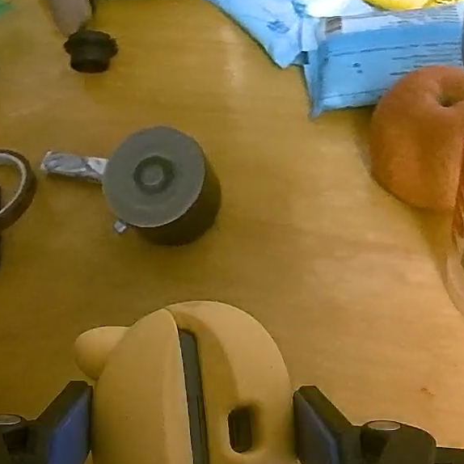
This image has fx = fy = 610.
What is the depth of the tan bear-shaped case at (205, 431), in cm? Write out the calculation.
Physical size ≈ 4.3 cm
Edges: (92, 441), (292, 424)
Size in pixels = √((292 − 92)² + (441 − 424)²) = 201 px
Distance from the camera = focal length × physical size ÷ size in pixels = 610 × 4.3 ÷ 201 = 13.0 cm
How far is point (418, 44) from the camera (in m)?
0.337
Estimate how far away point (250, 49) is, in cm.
41.9
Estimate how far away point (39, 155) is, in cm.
41.2
